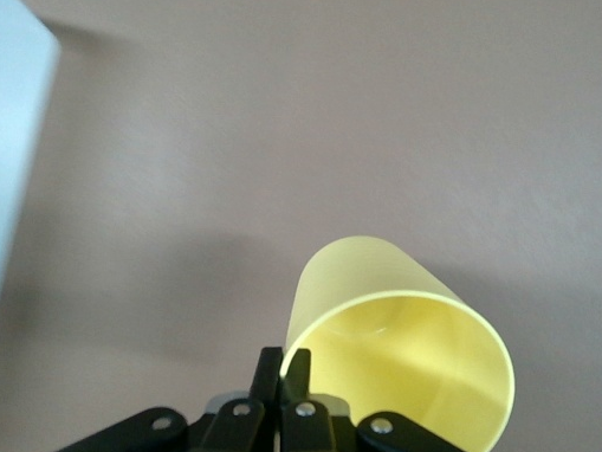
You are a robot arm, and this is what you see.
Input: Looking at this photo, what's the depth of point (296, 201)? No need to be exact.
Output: 13 in
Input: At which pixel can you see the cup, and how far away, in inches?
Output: (402, 354), 8 in
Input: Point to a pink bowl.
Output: Not visible
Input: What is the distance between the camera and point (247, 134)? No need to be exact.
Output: 13 in
